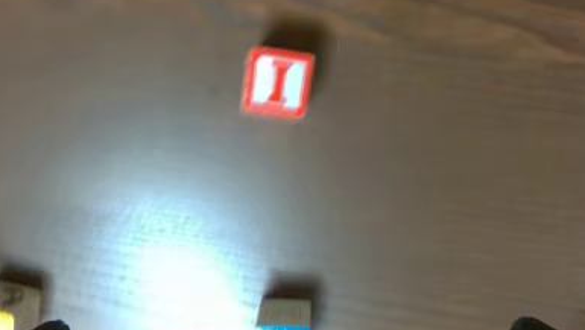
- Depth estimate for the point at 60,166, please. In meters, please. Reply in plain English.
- In camera coordinates, the point at 60,166 has a depth of 0.277 m.
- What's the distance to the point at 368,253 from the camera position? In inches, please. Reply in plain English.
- Relative to the camera, the point at 368,253 sits at a depth of 11.1 in.
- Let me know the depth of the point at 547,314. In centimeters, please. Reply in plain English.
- From the lens, the point at 547,314 is about 28.6 cm away.
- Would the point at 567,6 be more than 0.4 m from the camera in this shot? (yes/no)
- no
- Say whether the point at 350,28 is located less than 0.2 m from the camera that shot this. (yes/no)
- no
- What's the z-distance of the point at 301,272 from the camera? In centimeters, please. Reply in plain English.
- The depth of the point at 301,272 is 28.6 cm.
